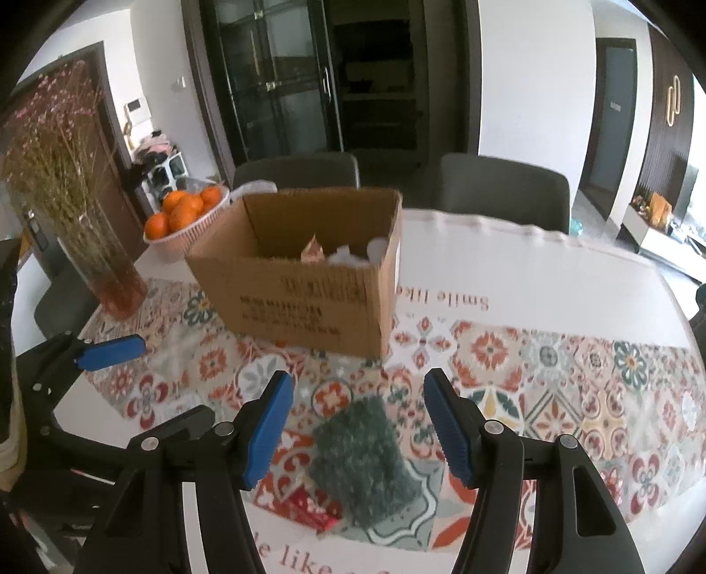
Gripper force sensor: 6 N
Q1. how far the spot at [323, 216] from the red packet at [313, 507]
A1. 0.346 metres.

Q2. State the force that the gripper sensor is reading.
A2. The gripper force sensor reads 6 N.

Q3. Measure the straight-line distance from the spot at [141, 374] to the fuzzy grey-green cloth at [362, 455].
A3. 0.378 metres.

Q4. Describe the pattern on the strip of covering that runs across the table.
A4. Colourful patchwork of floral and geometric tiles

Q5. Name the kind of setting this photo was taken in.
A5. A home dining area

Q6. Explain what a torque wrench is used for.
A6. A torque wrench is used to tighten bolts or nuts to a specific torque.

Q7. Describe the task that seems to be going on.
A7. The gripper seems to be reaching for a fuzzy cloth, perhaps to pick it up.

